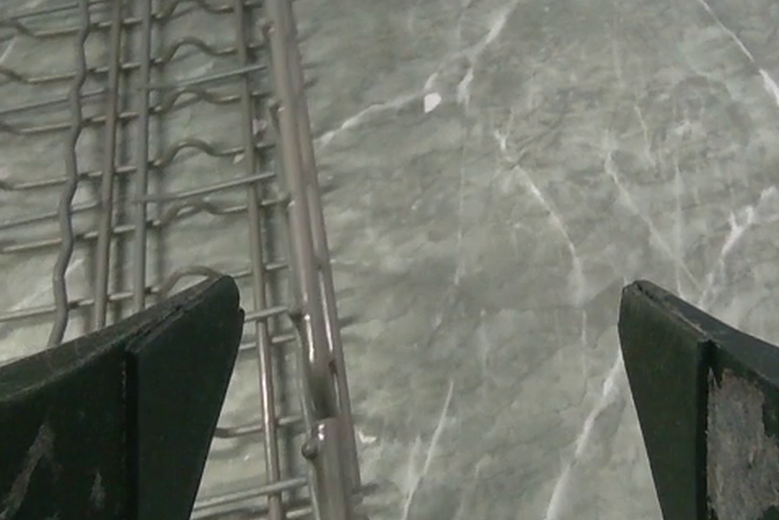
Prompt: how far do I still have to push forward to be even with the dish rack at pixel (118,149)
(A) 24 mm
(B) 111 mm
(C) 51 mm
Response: (B)

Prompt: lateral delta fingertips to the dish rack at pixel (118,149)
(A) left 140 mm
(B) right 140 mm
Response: (A)

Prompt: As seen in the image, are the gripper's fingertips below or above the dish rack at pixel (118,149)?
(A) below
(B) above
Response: (A)

